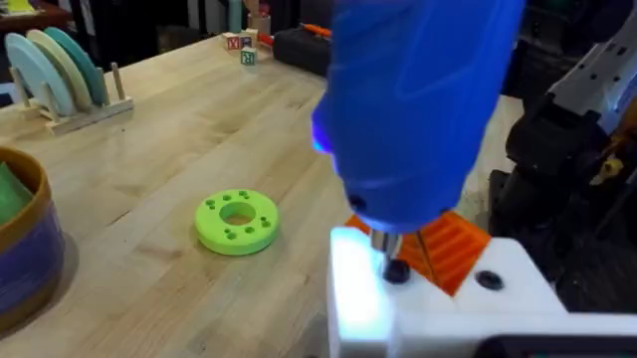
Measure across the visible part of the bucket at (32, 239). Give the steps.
Physical size ≈ 12.4 cm
Edge pixels: (32, 157), (32, 313)
Size in pixels = 313 − 157 = 156 px
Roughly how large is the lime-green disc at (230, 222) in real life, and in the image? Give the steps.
Physical size ≈ 8.4 cm
Edge pixels: (195, 222), (278, 222)
Size in pixels = 278 − 195 = 83 px
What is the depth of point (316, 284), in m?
0.35
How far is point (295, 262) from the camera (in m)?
0.37
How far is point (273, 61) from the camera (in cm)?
85.7
